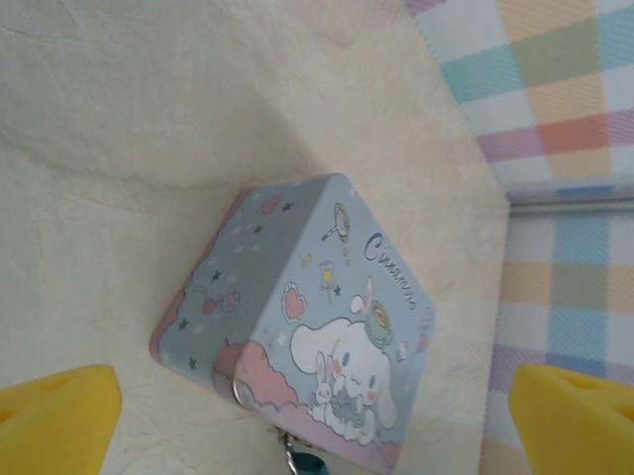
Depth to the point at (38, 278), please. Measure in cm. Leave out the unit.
16.9
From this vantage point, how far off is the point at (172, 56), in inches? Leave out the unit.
8.6
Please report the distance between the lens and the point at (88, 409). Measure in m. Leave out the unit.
0.082
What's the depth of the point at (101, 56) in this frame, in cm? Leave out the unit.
18.9
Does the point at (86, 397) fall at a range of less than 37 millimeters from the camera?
no
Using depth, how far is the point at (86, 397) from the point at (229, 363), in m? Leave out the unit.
0.087
